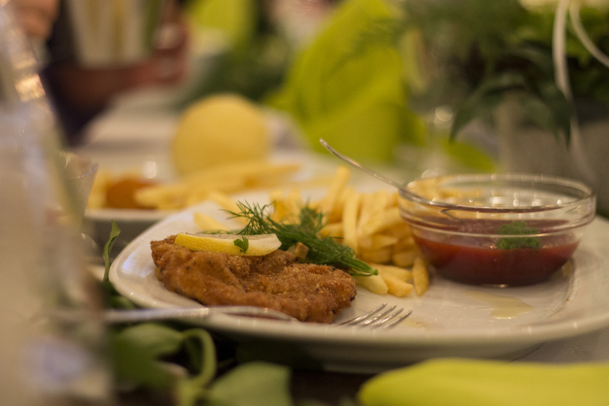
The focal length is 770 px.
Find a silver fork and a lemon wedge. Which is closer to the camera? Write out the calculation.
Silver fork: pixel (235, 310), depth: about 33.1 cm
Lemon wedge: pixel (229, 243), depth: about 37.6 cm
Compare the depths: 33.1 < 37.6
Closer to the camera: silver fork
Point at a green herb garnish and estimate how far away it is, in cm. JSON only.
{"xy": [304, 237], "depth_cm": 41.9}
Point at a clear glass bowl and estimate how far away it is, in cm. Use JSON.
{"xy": [498, 224], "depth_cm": 40.9}
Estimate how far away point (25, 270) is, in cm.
27.9
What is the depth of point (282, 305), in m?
0.348
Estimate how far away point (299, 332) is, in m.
0.320
